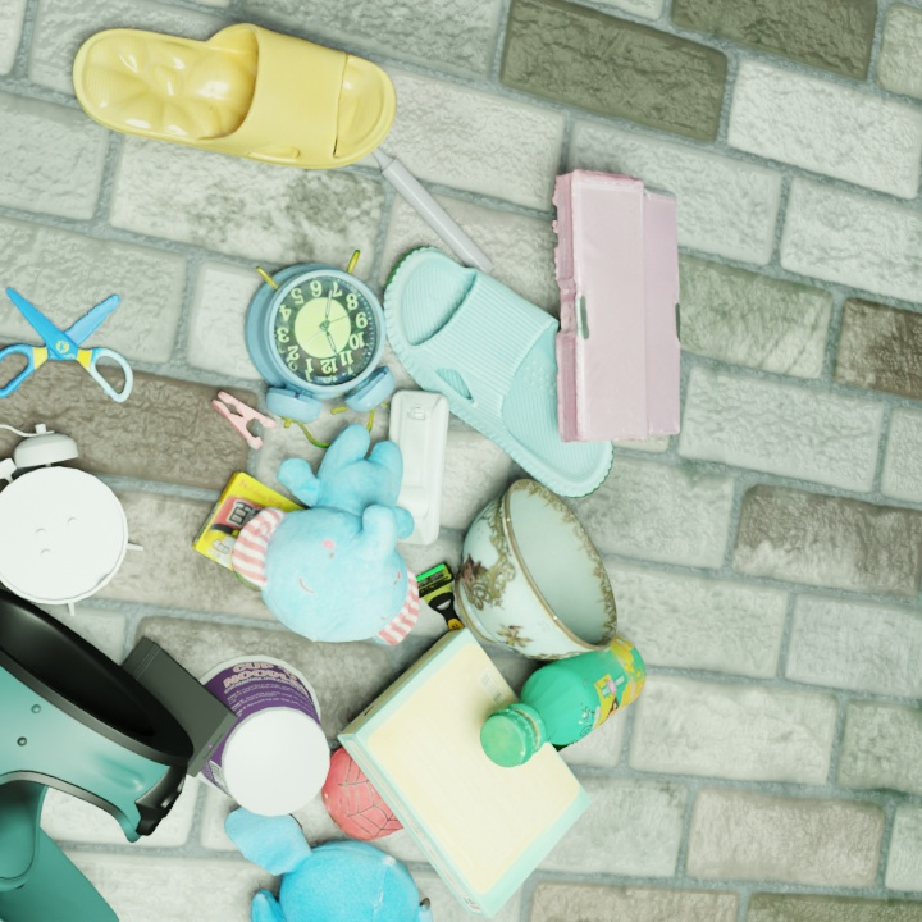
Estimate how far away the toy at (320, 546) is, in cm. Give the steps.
Edge pixels: (350, 425), (350, 642)
True size ≈ 17.6 cm
Size in the image = 642 - 425 = 217 px
Focal length ≈ 1180 px
Depth = focal length * true size / size in the image = 1180 * 17.6 / 217 = 95.7 cm
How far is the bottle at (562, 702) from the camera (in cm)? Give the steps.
Edge pixels: (485, 753), (638, 650)
True size ≈ 15.6 cm
Size in the image = sqrt((638 - 485)^2 + (753 - 650)^2) = 184 px
Depth = focal length * true size / size in the image = 1180 * 15.6 / 184 = 100.0 cm
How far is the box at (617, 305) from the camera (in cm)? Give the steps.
Edge pixels: (614, 174), (620, 441)
True size ≈ 23.8 cm
Size in the image = sqrt((620 - 614)^2 + (441 - 174)^2) = 267 px
Depth = focal length * true size / size in the image = 1180 * 23.8 / 267 = 105.2 cm
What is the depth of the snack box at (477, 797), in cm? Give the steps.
Edge pixels: (396, 678), (537, 864)
True size ≈ 19.8 cm
Size in the image = sqrt((537 - 396)^2 + (864 - 678)^2) = 233 px
Depth = focal length * true size / size in the image = 1180 * 19.8 / 233 = 100.3 cm
